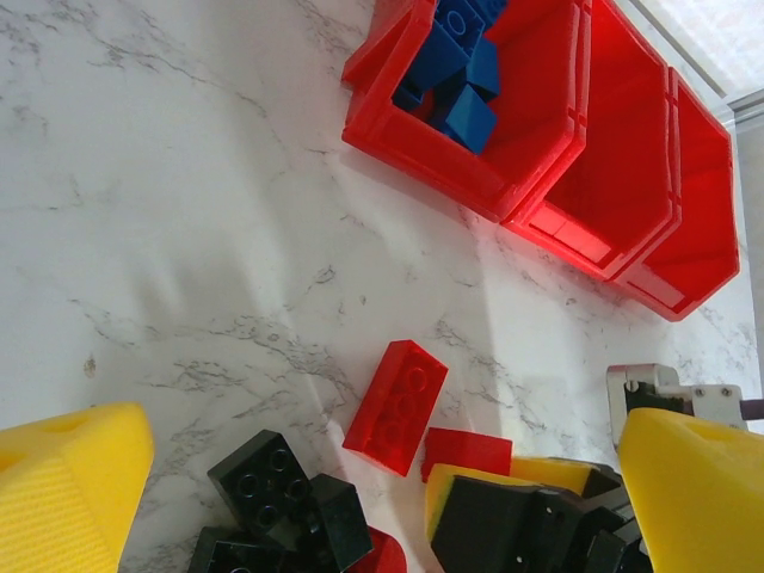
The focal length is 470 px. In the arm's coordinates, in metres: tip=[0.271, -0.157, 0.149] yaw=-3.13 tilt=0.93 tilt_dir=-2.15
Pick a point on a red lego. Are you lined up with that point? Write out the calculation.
Red lego: at (386, 432)
Going straight down, the gripper lands at: (196, 403)
Error right in the image ≈ 0.089 m
Error up in the image ≈ -0.014 m
Image right, in the arm's axes = (cos(yaw), sin(yaw)) = (cos(-3.13), sin(-3.13)) = (-1.000, -0.012)
Image up, in the arm's axes = (-sin(yaw), cos(yaw)) = (0.012, -1.000)
Move = error right · image right + error up · image up = 0.089 · (-1.000, -0.012) + (-0.014) · (0.012, -1.000) = (-0.089, 0.013) m
Target = tip + move = (0.271, -0.157) + (-0.089, 0.013) = (0.182, -0.144) m
Distance to move = √((-0.089)² + 0.013²) = 0.090 m
Lined up (within 0.02 m)? 0.090 ≥ 0.02, so no
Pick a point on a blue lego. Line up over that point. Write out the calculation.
Blue lego: at (466, 119)
Going straight down, the gripper lands at: (196, 403)
Error right in the image ≈ 0.135 m
Error up in the image ≈ 0.170 m
Image right, in the arm's axes = (cos(yaw), sin(yaw)) = (cos(-3.13), sin(-3.13)) = (-1.000, -0.012)
Image up, in the arm's axes = (-sin(yaw), cos(yaw)) = (0.012, -1.000)
Move = error right · image right + error up · image up = 0.135 · (-1.000, -0.012) + 0.170 · (0.012, -1.000) = (-0.133, -0.172) m
Target = tip + move = (0.271, -0.157) + (-0.133, -0.172) = (0.138, -0.329) m
Distance to move = √((-0.133)² + (-0.172)²) = 0.217 m
Lined up before the move (within 0.02 m)? 0.217 ≥ 0.02, so no
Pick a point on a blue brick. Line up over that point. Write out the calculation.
Blue brick: at (481, 72)
Going straight down, the gripper lands at: (196, 403)
Error right in the image ≈ 0.149 m
Error up in the image ≈ 0.209 m
Image right, in the arm's axes = (cos(yaw), sin(yaw)) = (cos(-3.13), sin(-3.13)) = (-1.000, -0.012)
Image up, in the arm's axes = (-sin(yaw), cos(yaw)) = (0.012, -1.000)
Move = error right · image right + error up · image up = 0.149 · (-1.000, -0.012) + 0.209 · (0.012, -1.000) = (-0.146, -0.211) m
Target = tip + move = (0.271, -0.157) + (-0.146, -0.211) = (0.125, -0.368) m
Distance to move = √((-0.146)² + (-0.211)²) = 0.257 m
Lined up before the move (within 0.02 m)? 0.257 ≥ 0.02, so no
